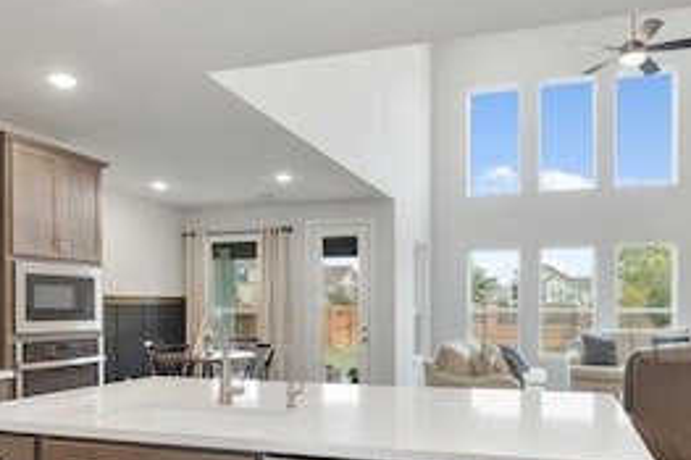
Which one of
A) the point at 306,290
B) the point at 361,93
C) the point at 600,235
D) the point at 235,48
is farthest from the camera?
the point at 600,235

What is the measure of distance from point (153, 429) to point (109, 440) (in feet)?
0.55

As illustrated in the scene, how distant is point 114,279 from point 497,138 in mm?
6061

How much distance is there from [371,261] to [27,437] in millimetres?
5390

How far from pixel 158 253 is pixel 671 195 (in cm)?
696

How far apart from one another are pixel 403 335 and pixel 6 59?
17.0 feet

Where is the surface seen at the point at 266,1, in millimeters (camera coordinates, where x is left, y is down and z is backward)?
(323, -956, -2782)

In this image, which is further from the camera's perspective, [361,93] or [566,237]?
[566,237]

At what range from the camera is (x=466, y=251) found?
949 cm

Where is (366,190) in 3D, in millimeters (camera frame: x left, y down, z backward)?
(-266, -385, -6880)

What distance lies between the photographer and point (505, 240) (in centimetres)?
931

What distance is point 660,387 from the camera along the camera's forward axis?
410cm

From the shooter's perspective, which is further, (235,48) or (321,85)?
(321,85)

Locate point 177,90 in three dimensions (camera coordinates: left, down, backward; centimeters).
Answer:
(99, -80, -384)

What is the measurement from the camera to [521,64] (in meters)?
9.68

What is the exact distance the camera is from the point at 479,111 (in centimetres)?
990

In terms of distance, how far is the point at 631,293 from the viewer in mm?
8529

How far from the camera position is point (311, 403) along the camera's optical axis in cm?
239

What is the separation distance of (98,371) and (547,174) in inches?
281

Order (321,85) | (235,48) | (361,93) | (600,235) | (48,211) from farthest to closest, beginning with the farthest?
(600,235)
(361,93)
(321,85)
(48,211)
(235,48)

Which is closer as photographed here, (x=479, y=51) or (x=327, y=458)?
(x=327, y=458)

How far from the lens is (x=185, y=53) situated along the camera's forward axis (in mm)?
3325

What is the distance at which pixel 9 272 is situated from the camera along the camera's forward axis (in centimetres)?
391
